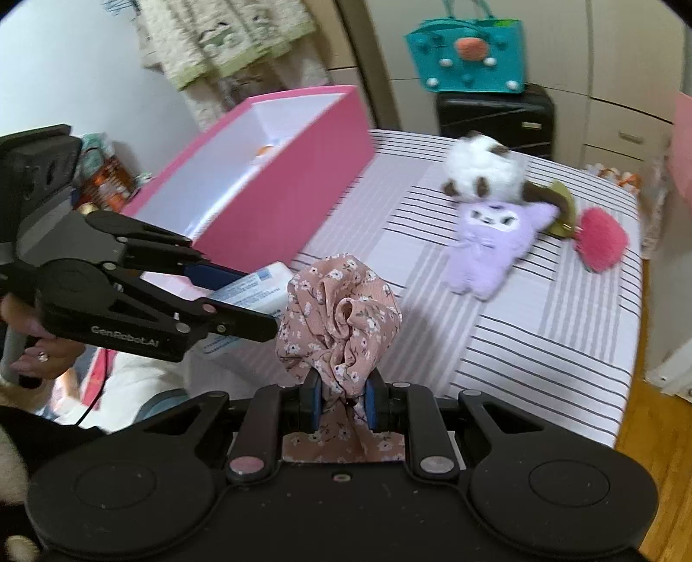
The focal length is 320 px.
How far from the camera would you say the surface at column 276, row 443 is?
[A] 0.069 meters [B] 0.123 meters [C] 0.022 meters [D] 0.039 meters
A
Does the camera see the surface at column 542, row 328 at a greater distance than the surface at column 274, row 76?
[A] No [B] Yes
A
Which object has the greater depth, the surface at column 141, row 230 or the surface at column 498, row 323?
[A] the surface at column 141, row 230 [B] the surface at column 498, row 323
B
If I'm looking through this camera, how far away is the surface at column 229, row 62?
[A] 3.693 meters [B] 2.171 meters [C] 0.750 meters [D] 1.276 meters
C
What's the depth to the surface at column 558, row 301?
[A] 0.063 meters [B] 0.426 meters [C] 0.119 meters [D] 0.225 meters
D
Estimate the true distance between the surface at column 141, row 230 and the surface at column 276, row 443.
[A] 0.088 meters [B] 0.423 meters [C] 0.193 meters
C
